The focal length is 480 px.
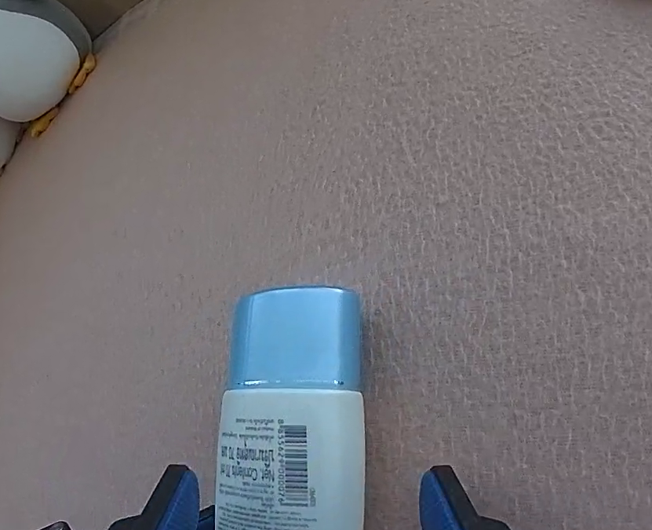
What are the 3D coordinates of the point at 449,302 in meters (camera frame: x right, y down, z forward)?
(0.036, 0.010, 0.139)

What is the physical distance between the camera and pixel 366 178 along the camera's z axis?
0.172m

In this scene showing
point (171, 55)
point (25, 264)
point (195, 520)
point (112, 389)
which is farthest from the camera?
point (25, 264)

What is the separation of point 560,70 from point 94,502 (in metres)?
0.274

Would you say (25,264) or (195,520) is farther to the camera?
(25,264)

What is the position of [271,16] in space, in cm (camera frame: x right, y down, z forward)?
(-2.9, -14.4, 25.1)

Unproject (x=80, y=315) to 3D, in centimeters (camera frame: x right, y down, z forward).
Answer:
(-14.3, 2.5, 25.6)

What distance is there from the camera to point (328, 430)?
11.9 cm

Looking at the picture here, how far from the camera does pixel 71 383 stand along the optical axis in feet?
0.788

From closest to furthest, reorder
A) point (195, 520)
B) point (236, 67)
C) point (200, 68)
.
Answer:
1. point (195, 520)
2. point (236, 67)
3. point (200, 68)

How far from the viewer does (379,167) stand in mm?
171

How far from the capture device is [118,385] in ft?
0.701

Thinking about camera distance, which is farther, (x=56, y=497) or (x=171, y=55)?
(x=171, y=55)

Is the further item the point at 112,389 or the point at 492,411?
the point at 112,389

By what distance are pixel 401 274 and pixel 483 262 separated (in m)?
0.027

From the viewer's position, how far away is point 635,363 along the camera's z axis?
0.343ft

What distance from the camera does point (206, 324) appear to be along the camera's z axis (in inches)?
7.57

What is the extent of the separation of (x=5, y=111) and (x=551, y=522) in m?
0.519

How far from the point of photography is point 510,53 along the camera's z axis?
0.157m

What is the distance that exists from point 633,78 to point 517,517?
5.54 inches

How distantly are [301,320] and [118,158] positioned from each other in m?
0.224

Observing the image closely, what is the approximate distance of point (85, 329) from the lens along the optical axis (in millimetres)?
247

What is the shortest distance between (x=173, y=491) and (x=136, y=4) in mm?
467
